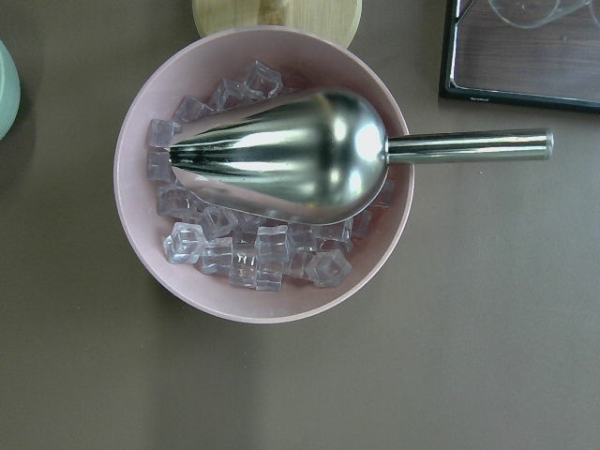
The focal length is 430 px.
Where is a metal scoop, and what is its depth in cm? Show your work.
Location: (307, 159)
Endpoints: (347, 91), (373, 197)
Size in pixels = sqrt((373 - 347)^2 + (197 - 91)^2) = 109 px
Actual size: about 7.1 cm
Distance = focal length * actual size / size in pixels = 430 * 7.1 / 109 = 28.0 cm
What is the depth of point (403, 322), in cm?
38.0
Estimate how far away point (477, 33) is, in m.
0.387
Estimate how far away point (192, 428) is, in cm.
37.6
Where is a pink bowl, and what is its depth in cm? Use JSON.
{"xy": [309, 61], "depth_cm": 31.3}
